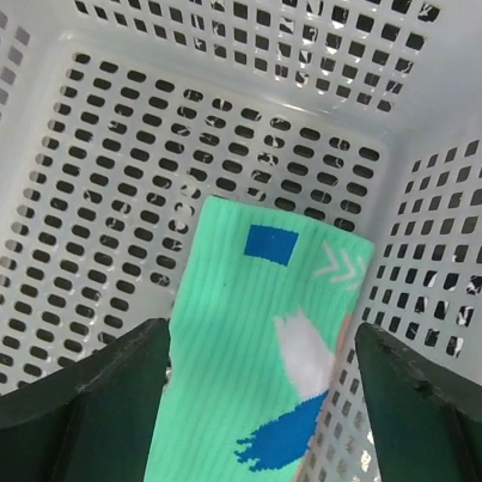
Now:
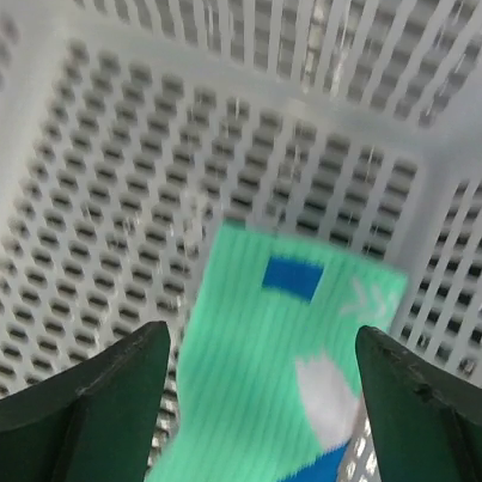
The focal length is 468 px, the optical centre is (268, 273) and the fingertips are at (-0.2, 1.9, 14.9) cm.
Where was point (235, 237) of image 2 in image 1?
[218, 209]
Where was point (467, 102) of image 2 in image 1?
[415, 91]
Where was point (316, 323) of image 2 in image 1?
[293, 284]
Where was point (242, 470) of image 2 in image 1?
[227, 417]
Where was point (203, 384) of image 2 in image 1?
[192, 341]
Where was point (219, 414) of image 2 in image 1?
[206, 367]
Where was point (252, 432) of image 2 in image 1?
[237, 383]
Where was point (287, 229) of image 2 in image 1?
[267, 205]
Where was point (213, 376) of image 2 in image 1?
[201, 334]
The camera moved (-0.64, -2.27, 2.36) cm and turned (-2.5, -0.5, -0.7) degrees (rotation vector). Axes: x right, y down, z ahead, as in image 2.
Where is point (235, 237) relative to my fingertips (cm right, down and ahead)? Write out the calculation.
In image 1: (218, 209)
Lens distortion: small
Corrected for the turn = (218, 209) rotated by (2.5, 0.5, 0.7) degrees = (223, 188)
Disparity in y = 188 - 237 = -49 px
Pixels from centre = 188 - 273 = -85 px
Depth = (focal length × move down - pixels from centre × move ahead) / disparity = (468 × (-2.27) - (-85) × 2.36) / (-49) = (-1062.36 - (-200.6)) / (-49) = -861.76 / (-49) = 17.6 cm
Right of the camera = (x - centre x) × depth / focal length = (235 - 268) × 17.6 / 468 = -1.2 cm
Down from the camera = (y - centre y) × depth / focal length = (237 - 273) × 17.6 / 468 = -1.4 cm
From the fingertips = (right, down, depth) - fingertips = (-1.2, -1.4, 17.6) - (-0.2, 1.9, 14.9) = (-1.0, -3.3, 2.7) cm
Between the fingers? no
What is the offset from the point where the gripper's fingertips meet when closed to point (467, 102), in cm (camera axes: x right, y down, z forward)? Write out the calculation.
In image 1: (415, 91)
Lens distortion: small
Corrected for the turn = (415, 91) rotated by (2.5, 0.5, 0.7) degrees = (425, 68)
Disparity in x = 425 - 467 = -42 px
Pixels from centre = 425 - 268 = 157 px
Depth = (focal length × move right - pixels from centre × move ahead) / disparity = (468 × (-0.64) - 157 × 2.36) / (-42) = (-299.52 - 370.52) / (-42) = -670.04 / (-42) = 16.0 cm
Right of the camera = (x - centre x) × depth / focal length = (467 - 268) × 16.0 / 468 = 6.8 cm
Down from the camera = (y - centre y) × depth / focal length = (102 - 273) × 16.0 / 468 = -5.8 cm
From the fingertips = (right, down, depth) - fingertips = (6.8, -5.8, 16.0) - (-0.2, 1.9, 14.9) = (7.0, -7.7, 1.1) cm
Between the fingers? no
